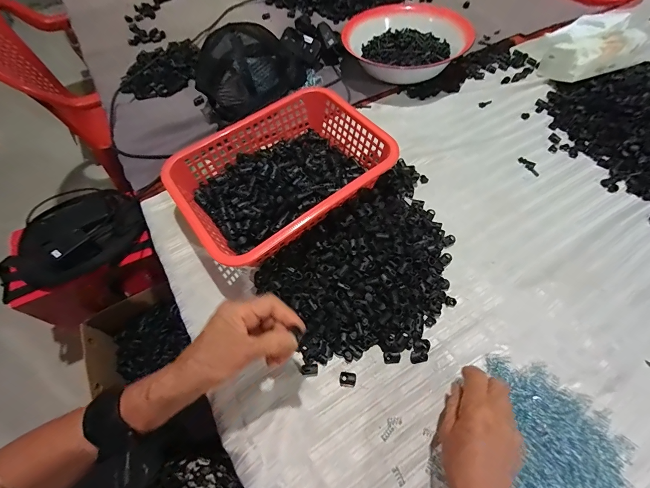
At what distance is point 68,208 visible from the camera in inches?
28.54

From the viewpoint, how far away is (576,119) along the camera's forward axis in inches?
23.11

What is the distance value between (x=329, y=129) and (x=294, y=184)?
14.1 centimetres

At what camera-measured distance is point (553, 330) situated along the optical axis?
410 millimetres

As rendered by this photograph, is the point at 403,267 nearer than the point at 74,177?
Yes

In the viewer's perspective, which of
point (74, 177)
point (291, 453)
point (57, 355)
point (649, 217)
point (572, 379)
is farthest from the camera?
point (74, 177)

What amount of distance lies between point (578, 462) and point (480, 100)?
59.6 cm

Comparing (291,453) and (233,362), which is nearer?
(233,362)

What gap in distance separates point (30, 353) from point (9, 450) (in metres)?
0.723

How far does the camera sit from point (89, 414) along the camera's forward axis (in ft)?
0.949

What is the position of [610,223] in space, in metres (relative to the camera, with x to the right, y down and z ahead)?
(0.434, -0.031, 0.487)

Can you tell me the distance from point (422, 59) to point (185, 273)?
1.995ft

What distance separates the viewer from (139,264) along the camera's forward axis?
0.720 meters

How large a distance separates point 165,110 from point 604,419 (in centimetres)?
80.2

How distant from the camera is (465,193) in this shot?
528 millimetres

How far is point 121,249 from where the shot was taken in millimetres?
691

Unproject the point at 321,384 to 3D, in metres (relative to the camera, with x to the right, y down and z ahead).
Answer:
(-0.004, 0.170, 0.387)

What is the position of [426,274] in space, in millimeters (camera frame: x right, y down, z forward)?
(138, 42, 435)

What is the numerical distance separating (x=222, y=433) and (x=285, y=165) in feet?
1.228

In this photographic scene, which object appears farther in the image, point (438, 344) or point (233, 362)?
point (438, 344)

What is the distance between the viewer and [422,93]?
64.7 cm

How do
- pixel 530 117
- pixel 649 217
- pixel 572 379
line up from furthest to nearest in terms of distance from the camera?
pixel 530 117
pixel 649 217
pixel 572 379

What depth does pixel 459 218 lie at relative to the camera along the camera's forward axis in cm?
50.4
